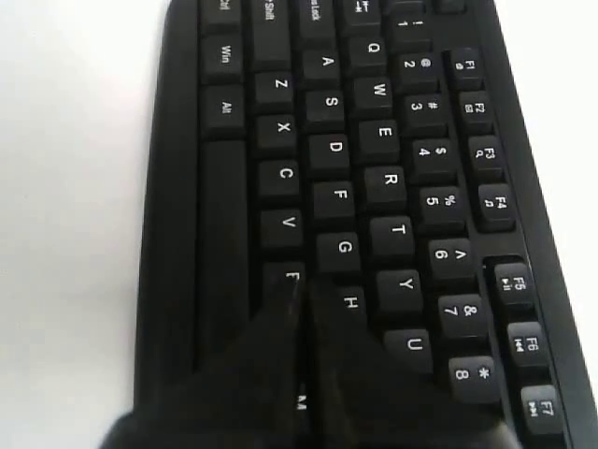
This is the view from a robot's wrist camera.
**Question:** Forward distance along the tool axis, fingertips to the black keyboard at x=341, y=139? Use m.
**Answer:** 0.068 m

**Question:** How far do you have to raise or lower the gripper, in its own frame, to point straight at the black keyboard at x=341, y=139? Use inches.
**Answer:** up by 1.4 in

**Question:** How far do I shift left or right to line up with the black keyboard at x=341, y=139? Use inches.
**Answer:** right by 0.6 in

